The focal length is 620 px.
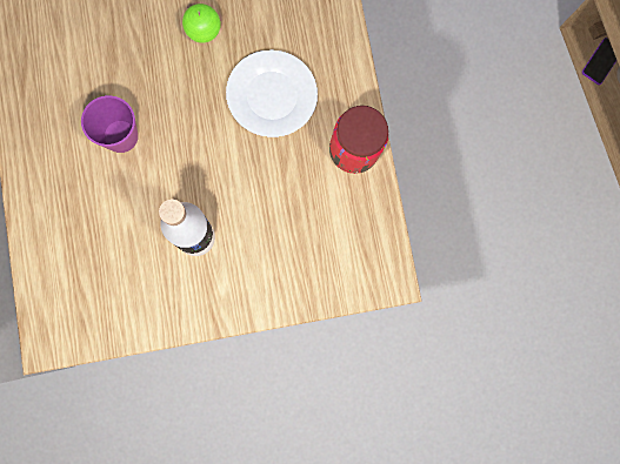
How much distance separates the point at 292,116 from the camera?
3.298 ft

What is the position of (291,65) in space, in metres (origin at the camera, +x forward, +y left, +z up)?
(1.015, 0.031, 0.275)

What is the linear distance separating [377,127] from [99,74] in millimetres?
461

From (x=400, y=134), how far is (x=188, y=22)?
90.5 cm

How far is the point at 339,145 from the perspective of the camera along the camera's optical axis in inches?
36.14

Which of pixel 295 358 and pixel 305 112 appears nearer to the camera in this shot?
pixel 305 112

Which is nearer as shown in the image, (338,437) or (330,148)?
(330,148)

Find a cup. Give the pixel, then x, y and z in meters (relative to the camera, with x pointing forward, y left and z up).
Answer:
[110,123], at (0.989, 0.318, 0.172)

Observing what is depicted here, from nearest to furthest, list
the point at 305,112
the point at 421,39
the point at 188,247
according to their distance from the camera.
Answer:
the point at 188,247 → the point at 305,112 → the point at 421,39

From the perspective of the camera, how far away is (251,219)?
986mm

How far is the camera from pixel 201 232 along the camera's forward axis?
836 millimetres

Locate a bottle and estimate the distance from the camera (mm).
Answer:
(186, 227), 798 mm

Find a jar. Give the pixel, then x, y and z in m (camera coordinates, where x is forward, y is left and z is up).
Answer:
(358, 139), at (0.903, -0.071, 0.136)

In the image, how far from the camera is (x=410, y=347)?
167.3cm

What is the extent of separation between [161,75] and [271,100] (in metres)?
0.182

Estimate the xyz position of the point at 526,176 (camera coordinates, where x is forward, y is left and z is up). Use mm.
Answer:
(1762, -625, 160)

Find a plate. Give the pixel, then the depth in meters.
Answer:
(271, 93), 1.014 meters

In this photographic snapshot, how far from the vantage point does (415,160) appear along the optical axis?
5.743ft

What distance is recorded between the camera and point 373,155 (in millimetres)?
919

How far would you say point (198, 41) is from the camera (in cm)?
99.9

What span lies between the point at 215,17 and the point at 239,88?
0.381ft
